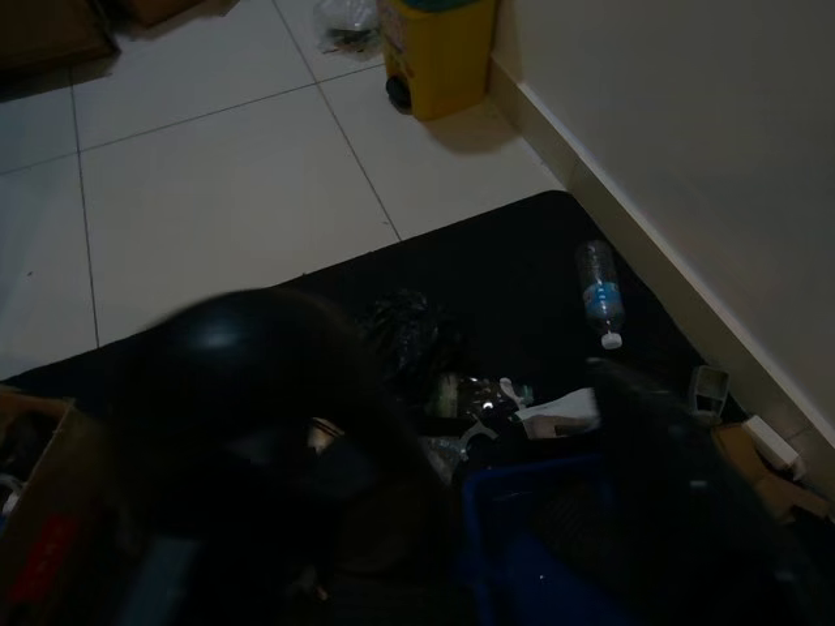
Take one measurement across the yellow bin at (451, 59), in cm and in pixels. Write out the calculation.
True span ≈ 22.1 cm
Opposite edges: (385, 59), (488, 59)
Apparent span = 488 − 385 = 103 px
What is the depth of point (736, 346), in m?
0.729
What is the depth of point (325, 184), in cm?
104.3
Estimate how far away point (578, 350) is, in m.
0.815
